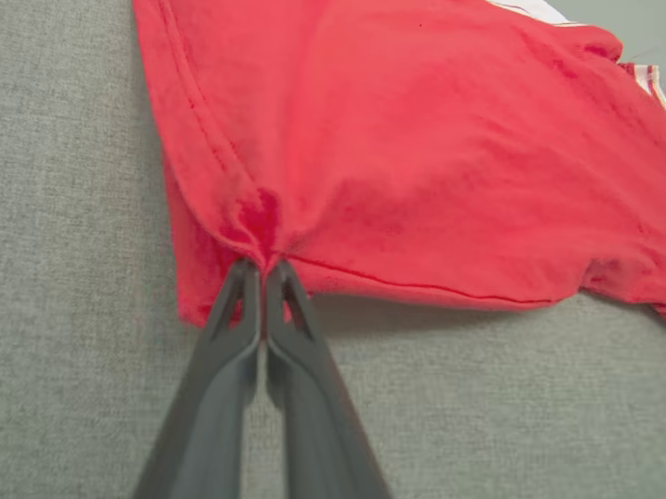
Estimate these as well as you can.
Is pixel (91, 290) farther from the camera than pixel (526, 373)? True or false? False.
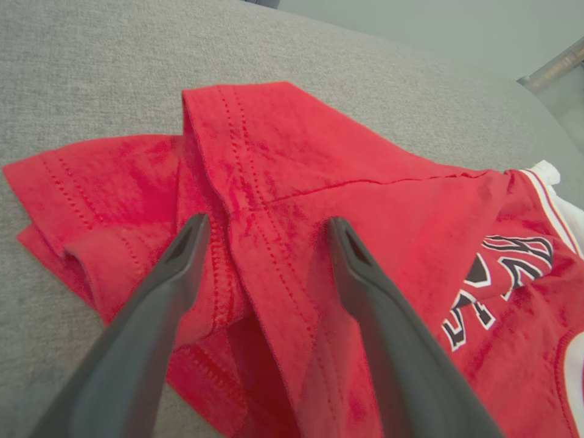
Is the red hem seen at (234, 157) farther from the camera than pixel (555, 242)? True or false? False.
